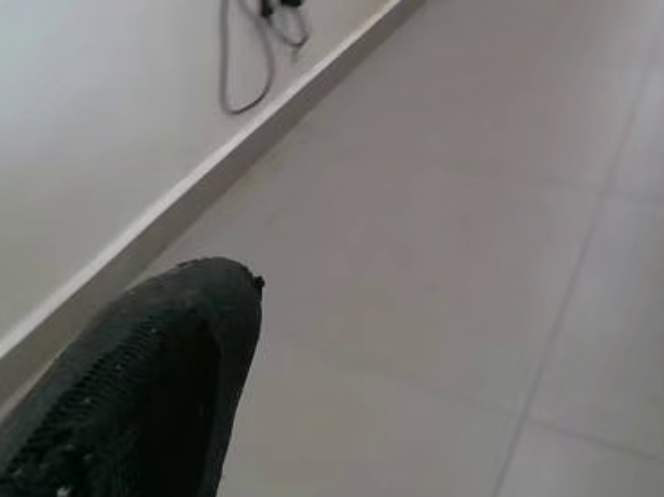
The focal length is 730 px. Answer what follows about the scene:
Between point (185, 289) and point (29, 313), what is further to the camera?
point (29, 313)

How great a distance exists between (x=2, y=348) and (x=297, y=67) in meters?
0.746

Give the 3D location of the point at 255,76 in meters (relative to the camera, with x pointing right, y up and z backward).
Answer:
(-0.138, 0.318, -1.351)

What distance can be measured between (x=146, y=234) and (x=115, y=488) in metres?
1.170

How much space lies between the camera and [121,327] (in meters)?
0.079

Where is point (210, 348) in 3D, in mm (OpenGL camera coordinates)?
(-13, -11, -85)

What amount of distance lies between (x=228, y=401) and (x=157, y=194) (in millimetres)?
1161

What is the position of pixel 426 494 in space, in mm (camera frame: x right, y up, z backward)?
(117, -299, -906)

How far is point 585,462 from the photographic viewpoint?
904 millimetres

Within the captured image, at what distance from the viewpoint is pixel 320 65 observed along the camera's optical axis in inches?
60.64

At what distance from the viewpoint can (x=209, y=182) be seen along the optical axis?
4.305ft

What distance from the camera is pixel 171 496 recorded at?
3.06 inches

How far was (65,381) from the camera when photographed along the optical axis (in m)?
0.072

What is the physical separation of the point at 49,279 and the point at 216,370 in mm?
1056

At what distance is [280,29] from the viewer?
137.5cm

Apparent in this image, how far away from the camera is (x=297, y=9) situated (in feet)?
4.592

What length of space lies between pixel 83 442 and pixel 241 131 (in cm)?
132.4

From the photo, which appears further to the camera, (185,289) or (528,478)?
(528,478)

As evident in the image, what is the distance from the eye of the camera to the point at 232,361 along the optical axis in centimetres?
9.2
